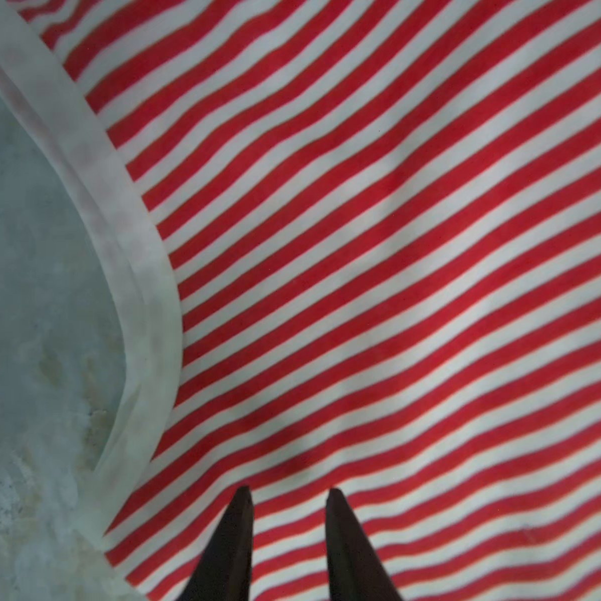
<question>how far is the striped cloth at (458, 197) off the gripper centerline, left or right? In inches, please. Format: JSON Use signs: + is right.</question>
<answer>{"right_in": 2}</answer>
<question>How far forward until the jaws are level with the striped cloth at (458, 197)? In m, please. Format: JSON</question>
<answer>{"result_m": 0.04}</answer>
